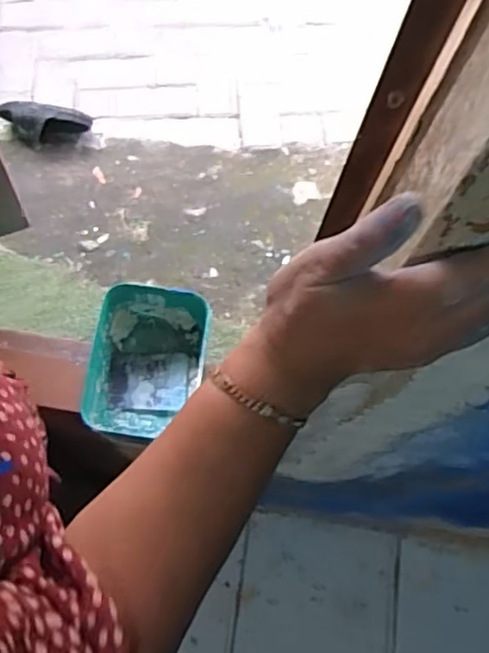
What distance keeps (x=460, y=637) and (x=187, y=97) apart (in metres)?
1.434

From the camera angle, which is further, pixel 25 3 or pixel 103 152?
pixel 25 3

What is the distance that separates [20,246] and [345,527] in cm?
97.2

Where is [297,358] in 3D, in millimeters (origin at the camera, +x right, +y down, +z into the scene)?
(27, 17, 319)

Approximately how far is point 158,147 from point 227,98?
0.251m

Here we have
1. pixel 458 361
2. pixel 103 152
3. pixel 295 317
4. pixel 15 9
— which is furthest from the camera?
pixel 15 9

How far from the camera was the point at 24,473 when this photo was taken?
322 mm

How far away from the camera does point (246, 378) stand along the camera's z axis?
13.19 inches

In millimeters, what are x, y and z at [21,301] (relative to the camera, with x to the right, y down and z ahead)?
(-506, -56, 1372)

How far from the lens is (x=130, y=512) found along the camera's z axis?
348mm

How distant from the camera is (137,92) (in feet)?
5.474

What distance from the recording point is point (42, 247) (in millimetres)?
1456

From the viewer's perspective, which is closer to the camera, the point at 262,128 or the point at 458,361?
the point at 458,361

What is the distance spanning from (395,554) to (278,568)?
243mm

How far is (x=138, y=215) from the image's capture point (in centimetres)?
150.8

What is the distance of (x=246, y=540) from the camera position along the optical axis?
1.227 metres

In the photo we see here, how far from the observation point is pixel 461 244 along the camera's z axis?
29.4 cm

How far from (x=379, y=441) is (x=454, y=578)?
0.763 metres

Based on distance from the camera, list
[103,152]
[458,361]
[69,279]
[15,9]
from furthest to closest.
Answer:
[15,9], [103,152], [69,279], [458,361]

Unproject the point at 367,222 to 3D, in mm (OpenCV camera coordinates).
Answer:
(55, -47, 280)

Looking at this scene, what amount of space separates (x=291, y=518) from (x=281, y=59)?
1.255m

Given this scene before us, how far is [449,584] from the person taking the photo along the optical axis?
124.6 cm

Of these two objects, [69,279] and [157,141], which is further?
[157,141]
